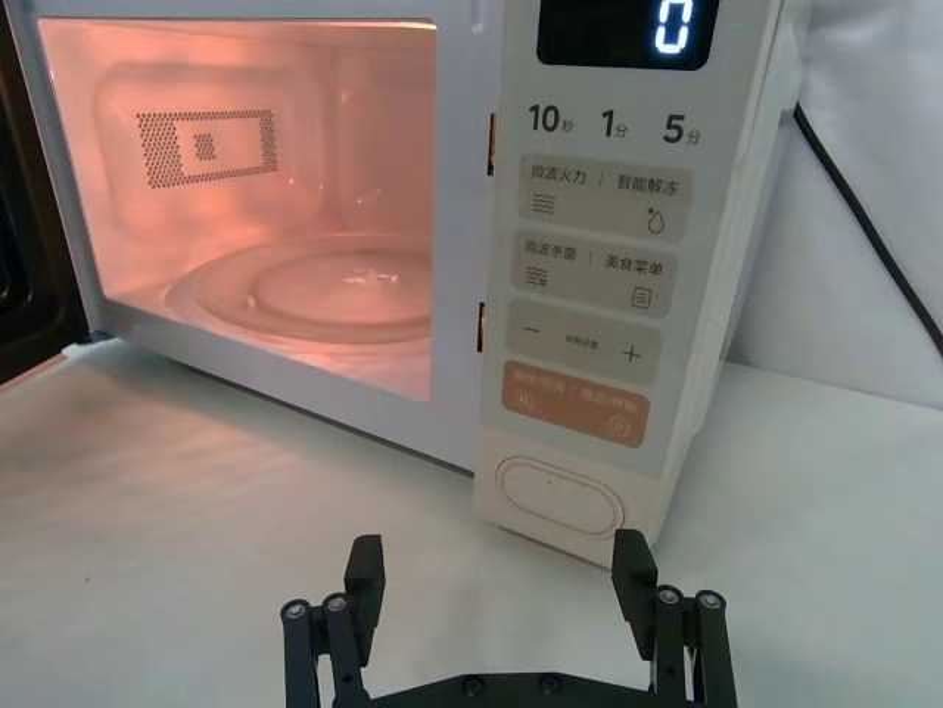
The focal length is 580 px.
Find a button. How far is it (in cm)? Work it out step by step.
Pixel: (560, 497)
Opposite edges: (498, 472), (621, 521)
Apparent size = √((621 − 498)² + (521 − 472)²) = 132 px
True size ≈ 5.6 cm
Depth = focal length × true size ÷ apparent size = 580 × 5.6 ÷ 132 = 24.6 cm
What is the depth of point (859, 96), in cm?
38.7
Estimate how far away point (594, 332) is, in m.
0.21
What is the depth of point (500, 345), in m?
0.23
